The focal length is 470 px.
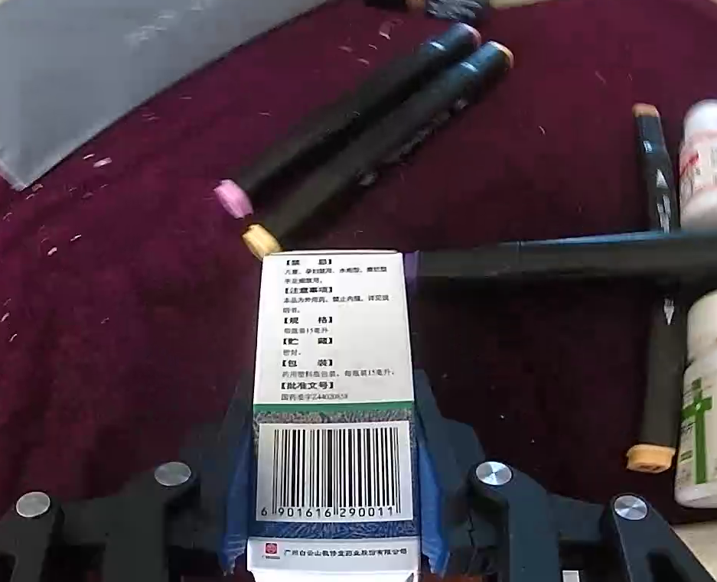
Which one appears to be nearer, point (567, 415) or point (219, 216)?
point (567, 415)

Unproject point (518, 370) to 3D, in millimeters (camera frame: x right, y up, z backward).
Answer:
(45, -23, -127)

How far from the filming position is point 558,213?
0.496 ft

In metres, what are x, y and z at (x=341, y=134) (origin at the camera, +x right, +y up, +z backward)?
(-0.006, 0.056, -0.163)

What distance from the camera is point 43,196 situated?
0.605 ft

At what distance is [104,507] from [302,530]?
39 millimetres

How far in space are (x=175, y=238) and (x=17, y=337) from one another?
0.254 ft

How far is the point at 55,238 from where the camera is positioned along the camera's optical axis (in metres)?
0.170

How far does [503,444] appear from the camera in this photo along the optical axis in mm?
117

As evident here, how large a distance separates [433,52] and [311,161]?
0.255 ft

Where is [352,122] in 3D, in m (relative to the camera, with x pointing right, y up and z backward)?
(-0.002, 0.062, -0.164)

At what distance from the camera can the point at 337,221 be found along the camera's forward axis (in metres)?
0.158

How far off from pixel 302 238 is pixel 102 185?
0.104m

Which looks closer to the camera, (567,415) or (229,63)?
(567,415)

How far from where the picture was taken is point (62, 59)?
15.4cm

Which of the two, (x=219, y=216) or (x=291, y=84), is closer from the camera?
(x=219, y=216)

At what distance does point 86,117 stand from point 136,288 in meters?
0.103

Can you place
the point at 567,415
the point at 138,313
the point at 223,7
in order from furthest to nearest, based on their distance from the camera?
the point at 223,7, the point at 138,313, the point at 567,415

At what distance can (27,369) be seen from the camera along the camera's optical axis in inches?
5.55

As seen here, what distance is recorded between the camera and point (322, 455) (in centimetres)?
9.3

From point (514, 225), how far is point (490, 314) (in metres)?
0.035

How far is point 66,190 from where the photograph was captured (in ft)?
0.605

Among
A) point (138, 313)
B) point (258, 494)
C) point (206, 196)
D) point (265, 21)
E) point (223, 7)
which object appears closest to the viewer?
point (258, 494)
